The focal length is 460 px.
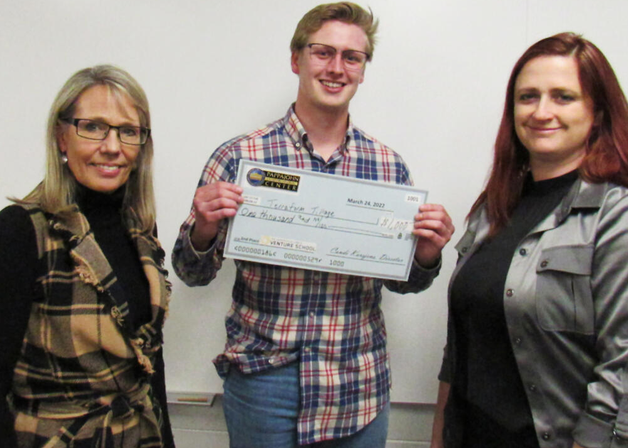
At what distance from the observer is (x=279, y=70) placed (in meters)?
1.52

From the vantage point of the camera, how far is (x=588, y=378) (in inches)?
35.0

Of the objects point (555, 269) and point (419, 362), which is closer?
point (555, 269)

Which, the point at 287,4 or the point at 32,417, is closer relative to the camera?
the point at 32,417

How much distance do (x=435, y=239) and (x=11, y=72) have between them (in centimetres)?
149

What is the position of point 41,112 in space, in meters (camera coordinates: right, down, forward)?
(-0.92, -0.38, 1.59)

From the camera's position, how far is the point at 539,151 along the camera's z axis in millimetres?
982

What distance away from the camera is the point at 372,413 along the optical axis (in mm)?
1186

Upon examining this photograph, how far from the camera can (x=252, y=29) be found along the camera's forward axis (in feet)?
4.98

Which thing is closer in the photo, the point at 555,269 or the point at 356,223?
the point at 555,269

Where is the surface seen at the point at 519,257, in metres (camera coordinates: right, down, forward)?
(0.43, 0.07, 0.96)

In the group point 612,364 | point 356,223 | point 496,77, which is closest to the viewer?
point 612,364

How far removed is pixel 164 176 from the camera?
158 centimetres

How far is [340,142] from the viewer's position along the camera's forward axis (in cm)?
123

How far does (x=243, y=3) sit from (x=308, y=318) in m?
1.04

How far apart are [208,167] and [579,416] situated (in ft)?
3.27

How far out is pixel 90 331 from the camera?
3.00ft

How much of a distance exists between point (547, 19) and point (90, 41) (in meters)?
1.48

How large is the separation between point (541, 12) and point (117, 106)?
50.8 inches

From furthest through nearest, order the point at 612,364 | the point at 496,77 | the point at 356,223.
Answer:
the point at 496,77 → the point at 356,223 → the point at 612,364

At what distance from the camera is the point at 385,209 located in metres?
1.10

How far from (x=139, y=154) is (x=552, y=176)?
95cm

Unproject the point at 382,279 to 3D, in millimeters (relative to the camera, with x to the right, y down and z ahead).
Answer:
(193, 158, 1300)
